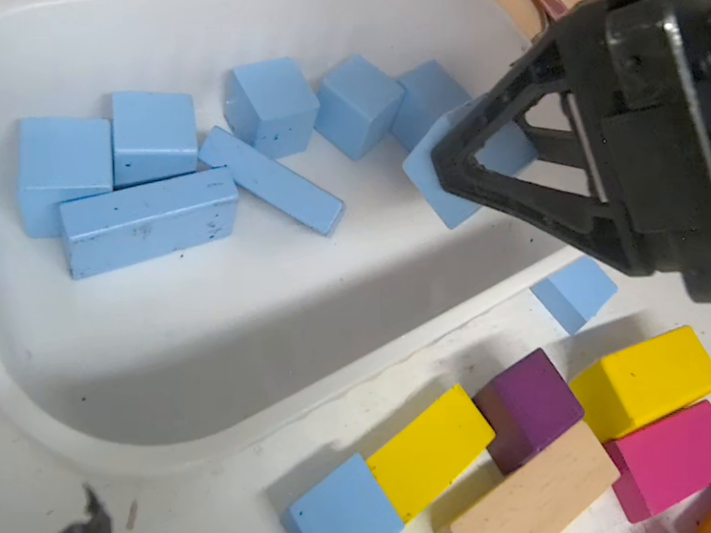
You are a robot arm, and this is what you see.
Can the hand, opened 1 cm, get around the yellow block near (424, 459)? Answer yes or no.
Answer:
no
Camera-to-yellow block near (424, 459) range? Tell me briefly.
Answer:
Looks like 23.5 cm.
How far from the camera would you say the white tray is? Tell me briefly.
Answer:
About 23.1 cm.
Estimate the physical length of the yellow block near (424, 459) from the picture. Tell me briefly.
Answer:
Around 4.6 cm, longest side.
